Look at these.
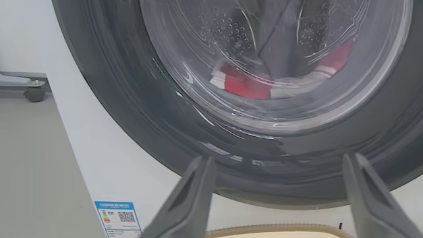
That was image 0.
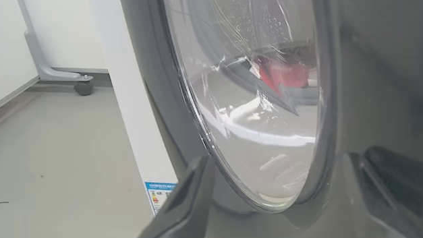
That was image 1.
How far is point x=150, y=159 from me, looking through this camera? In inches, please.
That's 21.6 inches.
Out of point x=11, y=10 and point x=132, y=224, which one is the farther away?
Point x=11, y=10, it's more distant.
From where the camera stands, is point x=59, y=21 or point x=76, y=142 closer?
Looks like point x=76, y=142.
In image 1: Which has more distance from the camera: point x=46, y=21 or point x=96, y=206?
Point x=46, y=21 is deeper.
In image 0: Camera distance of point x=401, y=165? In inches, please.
14.0 inches, roughly.
